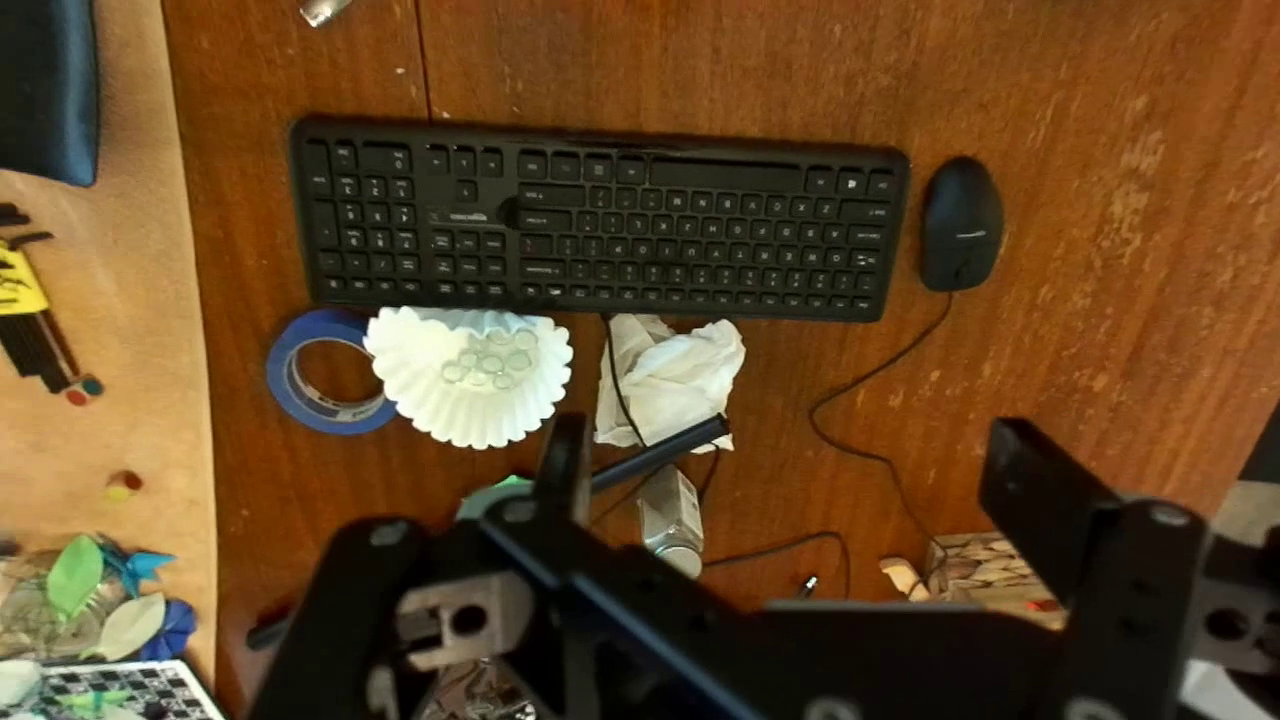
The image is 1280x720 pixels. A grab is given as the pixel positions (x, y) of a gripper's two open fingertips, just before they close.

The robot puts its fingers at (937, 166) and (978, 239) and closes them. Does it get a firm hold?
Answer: No

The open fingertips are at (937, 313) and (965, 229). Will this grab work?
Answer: No

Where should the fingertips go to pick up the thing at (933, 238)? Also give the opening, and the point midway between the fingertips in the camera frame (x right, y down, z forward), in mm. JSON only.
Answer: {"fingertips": [[907, 236], [1008, 219]], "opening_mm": 81, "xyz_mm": [250, -108, 586]}

